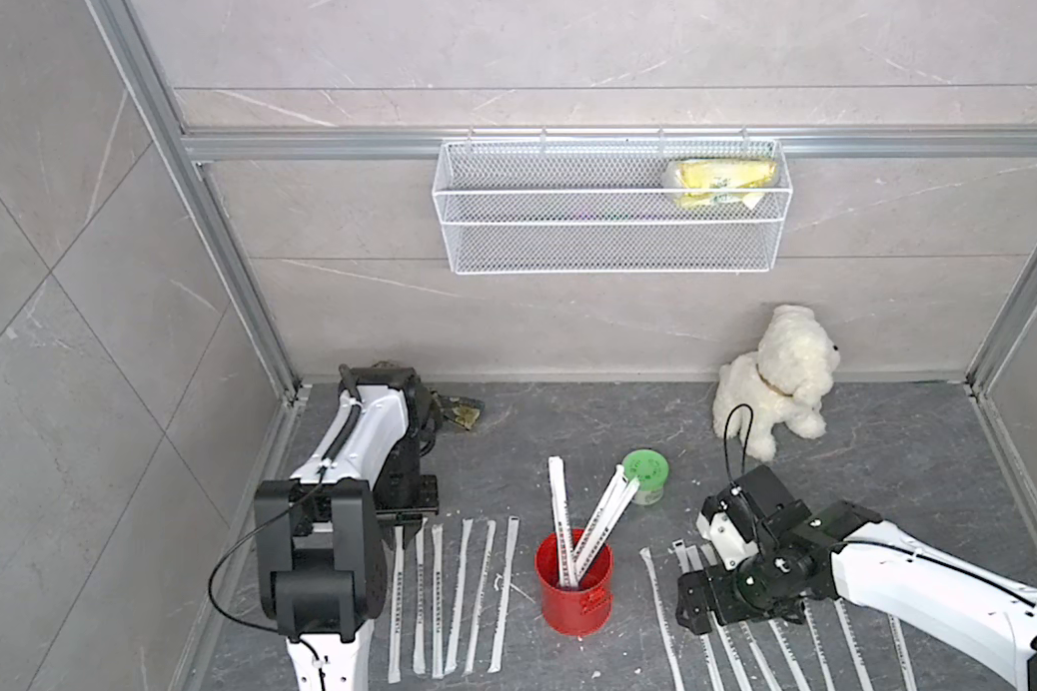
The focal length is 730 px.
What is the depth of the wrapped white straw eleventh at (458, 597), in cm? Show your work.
Opposite edges: (450, 675), (465, 519)
Physical span ≈ 22.1 cm
Apparent span = √((465 - 450)² + (675 - 519)²) = 157 px
Depth = focal length × physical span / apparent span = 730 × 22.1 / 157 = 102.8 cm
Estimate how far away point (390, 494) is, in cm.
88.0
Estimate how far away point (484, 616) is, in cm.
95.7
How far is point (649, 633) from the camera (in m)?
0.944
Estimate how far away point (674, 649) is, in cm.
92.4
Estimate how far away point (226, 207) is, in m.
1.020
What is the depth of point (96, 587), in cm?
80.8
